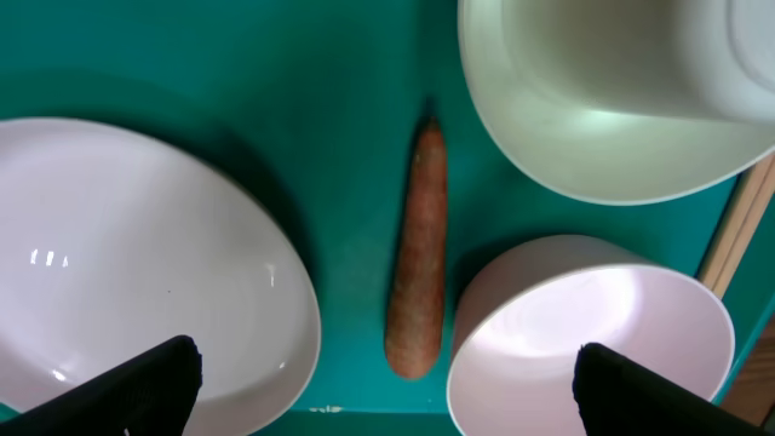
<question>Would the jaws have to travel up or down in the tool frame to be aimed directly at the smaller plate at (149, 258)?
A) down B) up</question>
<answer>A</answer>
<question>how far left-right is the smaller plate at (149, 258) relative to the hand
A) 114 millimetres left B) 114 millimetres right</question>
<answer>A</answer>
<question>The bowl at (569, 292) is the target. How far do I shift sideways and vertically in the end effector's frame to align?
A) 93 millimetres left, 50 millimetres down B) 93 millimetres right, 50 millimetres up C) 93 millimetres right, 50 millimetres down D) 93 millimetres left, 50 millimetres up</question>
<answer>C</answer>
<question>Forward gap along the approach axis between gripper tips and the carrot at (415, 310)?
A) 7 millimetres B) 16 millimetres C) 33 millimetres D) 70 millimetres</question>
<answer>D</answer>
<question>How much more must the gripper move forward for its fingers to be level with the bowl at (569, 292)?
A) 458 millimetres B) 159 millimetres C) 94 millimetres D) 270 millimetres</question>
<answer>C</answer>
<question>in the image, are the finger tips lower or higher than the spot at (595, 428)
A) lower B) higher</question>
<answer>B</answer>
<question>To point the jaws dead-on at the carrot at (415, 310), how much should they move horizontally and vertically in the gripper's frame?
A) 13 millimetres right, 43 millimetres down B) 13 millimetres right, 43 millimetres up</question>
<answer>A</answer>
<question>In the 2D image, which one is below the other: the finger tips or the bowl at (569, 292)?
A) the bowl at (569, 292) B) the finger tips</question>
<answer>B</answer>
